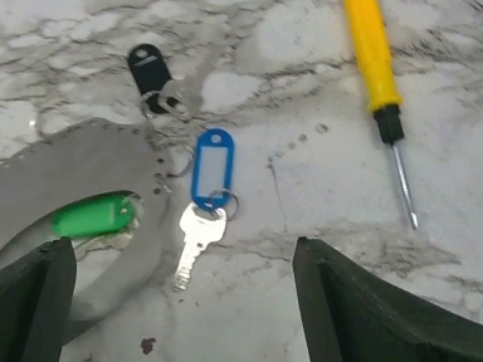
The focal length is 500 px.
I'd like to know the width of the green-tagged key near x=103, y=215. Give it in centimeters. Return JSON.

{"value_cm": 2.2}

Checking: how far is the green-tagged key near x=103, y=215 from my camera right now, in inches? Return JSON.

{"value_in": 11.3}

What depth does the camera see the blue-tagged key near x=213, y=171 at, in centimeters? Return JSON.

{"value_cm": 28.3}

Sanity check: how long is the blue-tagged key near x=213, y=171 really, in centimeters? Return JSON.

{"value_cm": 4.8}

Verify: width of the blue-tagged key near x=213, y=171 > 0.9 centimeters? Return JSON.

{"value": true}

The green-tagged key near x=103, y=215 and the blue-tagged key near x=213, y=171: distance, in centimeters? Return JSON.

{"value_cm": 6.8}

